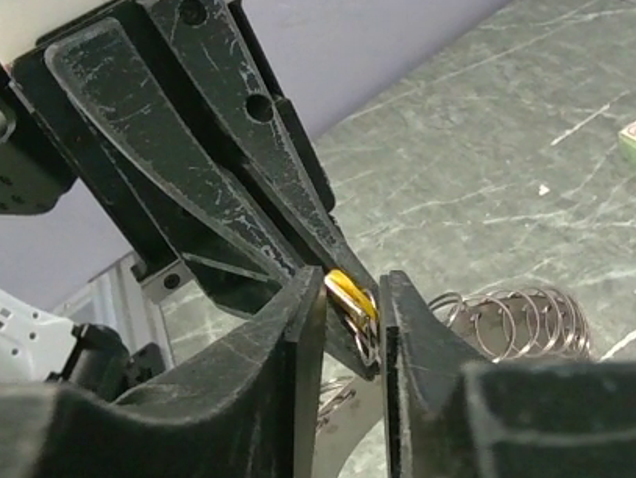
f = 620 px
What is the direct line distance between the surface at column 319, row 36 and the surface at column 460, row 227? Use mm. Roughly is fine. Leave out the unit. 344
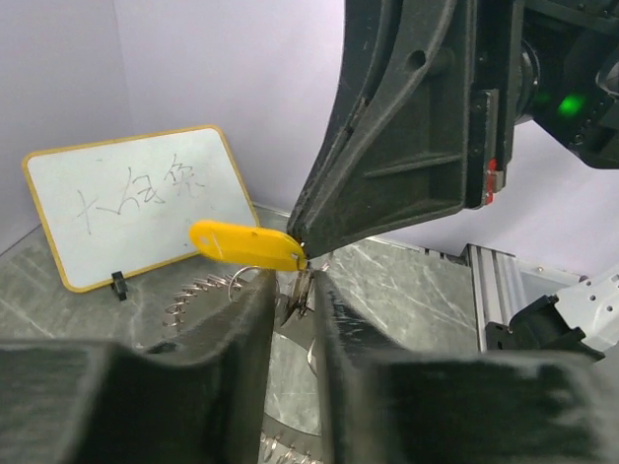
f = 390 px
What is the direct line distance between the surface at column 385, row 179 and the surface at column 587, row 132? Use mm. Roughly is fine. Leave out the unit. 153
